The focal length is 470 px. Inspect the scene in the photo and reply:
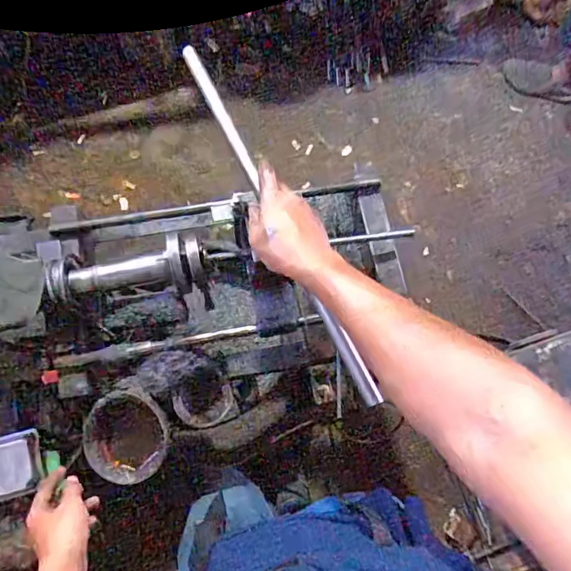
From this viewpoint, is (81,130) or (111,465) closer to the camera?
(111,465)

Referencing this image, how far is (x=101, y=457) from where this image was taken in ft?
2.19

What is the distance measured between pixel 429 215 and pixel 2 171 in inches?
54.87

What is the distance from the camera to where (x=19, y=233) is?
1.25 meters

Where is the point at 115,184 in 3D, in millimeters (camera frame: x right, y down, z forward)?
(-556, -330, 1545)

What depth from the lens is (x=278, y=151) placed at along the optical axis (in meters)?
1.71

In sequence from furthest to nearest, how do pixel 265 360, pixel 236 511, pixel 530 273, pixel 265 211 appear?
pixel 530 273 → pixel 265 360 → pixel 236 511 → pixel 265 211

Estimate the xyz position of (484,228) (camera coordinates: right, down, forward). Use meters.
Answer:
(0.687, -0.197, 1.638)

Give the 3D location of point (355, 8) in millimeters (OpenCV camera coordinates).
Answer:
(227, -893, 1527)

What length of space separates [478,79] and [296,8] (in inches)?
26.40

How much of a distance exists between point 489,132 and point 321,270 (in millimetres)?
1544

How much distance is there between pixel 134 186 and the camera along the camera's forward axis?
1483mm

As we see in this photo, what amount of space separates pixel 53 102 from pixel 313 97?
2.839ft

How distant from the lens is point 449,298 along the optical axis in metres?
1.53

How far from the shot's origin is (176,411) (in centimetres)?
68.8

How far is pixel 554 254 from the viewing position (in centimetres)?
154.1

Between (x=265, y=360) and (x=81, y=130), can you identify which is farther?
(x=81, y=130)

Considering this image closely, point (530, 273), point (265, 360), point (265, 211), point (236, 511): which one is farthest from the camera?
point (530, 273)

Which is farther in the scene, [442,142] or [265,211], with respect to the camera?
[442,142]

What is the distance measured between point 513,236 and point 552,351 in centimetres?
65.6

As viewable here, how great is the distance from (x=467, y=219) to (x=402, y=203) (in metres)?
0.22

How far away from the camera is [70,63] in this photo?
154.1 centimetres

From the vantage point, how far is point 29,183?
1.54 metres
